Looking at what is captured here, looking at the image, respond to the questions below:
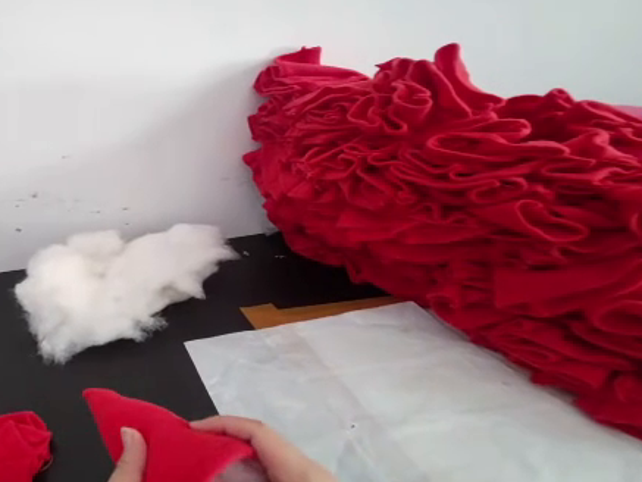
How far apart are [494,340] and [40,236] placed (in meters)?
0.580

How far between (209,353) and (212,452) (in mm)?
265

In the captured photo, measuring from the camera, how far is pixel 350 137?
54.6 cm

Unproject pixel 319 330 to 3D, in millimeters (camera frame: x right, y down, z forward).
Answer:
(-7, 132, 596)

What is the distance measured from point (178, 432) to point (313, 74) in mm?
572

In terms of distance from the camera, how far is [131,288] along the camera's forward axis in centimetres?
52.8

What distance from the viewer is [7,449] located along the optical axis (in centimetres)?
34.6

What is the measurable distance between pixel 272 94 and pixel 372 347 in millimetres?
426

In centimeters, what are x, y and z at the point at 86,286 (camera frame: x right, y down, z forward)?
(-25.6, 7.8, 50.7)

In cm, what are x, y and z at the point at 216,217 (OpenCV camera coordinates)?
(-15.6, -4.8, 77.9)

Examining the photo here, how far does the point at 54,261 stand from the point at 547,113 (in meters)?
0.539

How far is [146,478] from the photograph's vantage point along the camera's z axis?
10.38 inches

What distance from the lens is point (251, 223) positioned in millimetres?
808

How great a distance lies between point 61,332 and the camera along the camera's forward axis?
490 millimetres

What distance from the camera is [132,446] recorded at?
0.278 meters

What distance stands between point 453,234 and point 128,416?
1.196 feet

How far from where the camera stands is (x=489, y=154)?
0.482 metres

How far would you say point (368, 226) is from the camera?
1.896ft
